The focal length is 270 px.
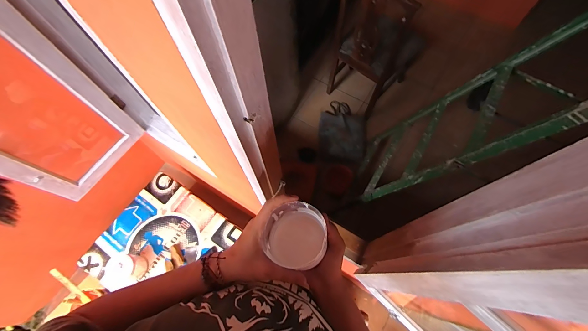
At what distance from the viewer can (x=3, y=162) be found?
0.83 metres

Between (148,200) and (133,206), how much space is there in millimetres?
86

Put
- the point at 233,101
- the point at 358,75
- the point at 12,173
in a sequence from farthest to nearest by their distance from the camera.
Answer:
1. the point at 358,75
2. the point at 12,173
3. the point at 233,101

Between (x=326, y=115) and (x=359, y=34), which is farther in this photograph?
(x=326, y=115)

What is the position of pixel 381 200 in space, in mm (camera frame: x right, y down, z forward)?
(508, 206, 1565)

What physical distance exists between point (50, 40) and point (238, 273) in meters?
0.95

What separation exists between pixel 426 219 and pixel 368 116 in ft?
4.87

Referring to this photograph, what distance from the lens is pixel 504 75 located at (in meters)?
0.90

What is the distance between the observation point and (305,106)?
2157 mm

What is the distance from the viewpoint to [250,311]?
0.33 metres

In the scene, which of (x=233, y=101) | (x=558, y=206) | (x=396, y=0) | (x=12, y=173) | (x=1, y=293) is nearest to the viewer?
(x=558, y=206)

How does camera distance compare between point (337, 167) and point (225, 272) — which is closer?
point (225, 272)

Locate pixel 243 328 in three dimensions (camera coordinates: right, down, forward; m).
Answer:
(-0.056, 0.179, 0.294)

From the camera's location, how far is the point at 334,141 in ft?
6.21

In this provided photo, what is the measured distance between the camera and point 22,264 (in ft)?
4.53

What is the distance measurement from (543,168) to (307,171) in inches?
65.95

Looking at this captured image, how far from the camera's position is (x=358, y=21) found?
1552mm

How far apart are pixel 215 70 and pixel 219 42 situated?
1.51 inches

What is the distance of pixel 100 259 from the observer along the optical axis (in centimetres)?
140.6

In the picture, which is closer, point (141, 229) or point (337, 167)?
point (141, 229)

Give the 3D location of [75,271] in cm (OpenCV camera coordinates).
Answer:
(-138.0, 67.2, 169.8)

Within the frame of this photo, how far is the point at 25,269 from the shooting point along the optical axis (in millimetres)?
1402

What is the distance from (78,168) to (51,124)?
21.03 inches
